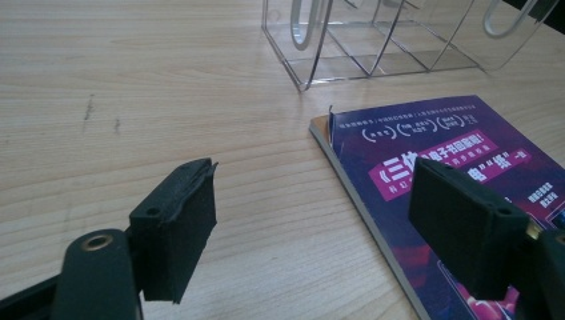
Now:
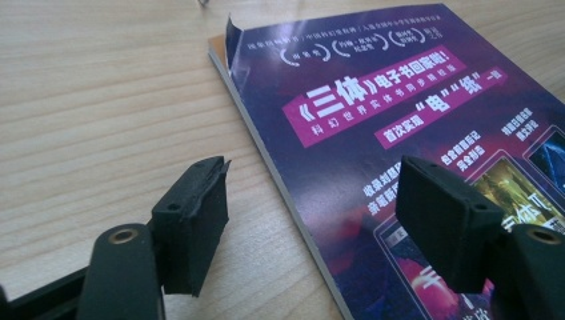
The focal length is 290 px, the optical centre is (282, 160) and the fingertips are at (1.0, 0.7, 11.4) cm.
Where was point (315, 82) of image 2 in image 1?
[388, 154]
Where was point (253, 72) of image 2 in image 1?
[346, 145]
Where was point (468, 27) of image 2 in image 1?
[497, 114]
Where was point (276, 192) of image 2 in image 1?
[366, 231]
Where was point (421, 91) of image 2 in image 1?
[464, 164]
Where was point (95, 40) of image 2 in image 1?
[233, 115]
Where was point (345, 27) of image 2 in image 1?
[405, 113]
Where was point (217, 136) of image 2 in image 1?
[323, 188]
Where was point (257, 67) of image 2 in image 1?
[348, 142]
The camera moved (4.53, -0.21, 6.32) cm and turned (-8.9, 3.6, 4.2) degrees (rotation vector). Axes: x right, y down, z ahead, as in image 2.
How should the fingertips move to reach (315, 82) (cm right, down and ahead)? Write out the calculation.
Same point in image 1: (388, 154)
Lens distortion: small
With the camera's turn undone = (388, 154) rotated by (8.9, -3.6, -4.2) degrees = (367, 102)
Shift in x = 367 − 315 = 52 px
Pixels from centre = 367 − 282 = 85 px
Depth = (focal length × move right − pixels from centre × move ahead) ÷ shift = (290 × 4.53 − 85 × 6.32) ÷ 52 = (1313.7 − 537.2) ÷ 52 = 776.5 ÷ 52 = 14.9 cm
Right of the camera = (x − centre x) × depth ÷ focal length = (315 − 282) × 14.9 ÷ 290 = 1.7 cm
Down from the camera = (y − centre y) × depth ÷ focal length = (82 − 160) × 14.9 ÷ 290 = -4.0 cm
From the fingertips = (right, down, depth) − fingertips = (1.7, -4.0, 14.9) − (1.0, 0.7, 11.4) = (0.7, -4.7, 3.5) cm
Between the fingers? no
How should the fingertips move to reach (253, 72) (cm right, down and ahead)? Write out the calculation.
Same point in image 1: (346, 145)
Lens distortion: small
With the camera's turn undone = (346, 145) rotated by (8.9, -3.6, -4.2) degrees = (325, 95)
Shift in x = 325 − 253 = 72 px
Pixels from centre = 325 − 282 = 43 px
Depth = (focal length × move right − pixels from centre × move ahead) ÷ shift = (290 × 4.53 − 43 × 6.32) ÷ 72 = (1313.7 − 271.76) ÷ 72 = 1041.94 ÷ 72 = 14.5 cm
Right of the camera = (x − centre x) × depth ÷ focal length = (253 − 282) × 14.5 ÷ 290 = -1.4 cm
Down from the camera = (y − centre y) × depth ÷ focal length = (72 − 160) × 14.5 ÷ 290 = -4.4 cm
From the fingertips = (right, down, depth) − fingertips = (-1.4, -4.4, 14.5) − (1.0, 0.7, 11.4) = (-2.4, -5.1, 3.1) cm
Between the fingers? no
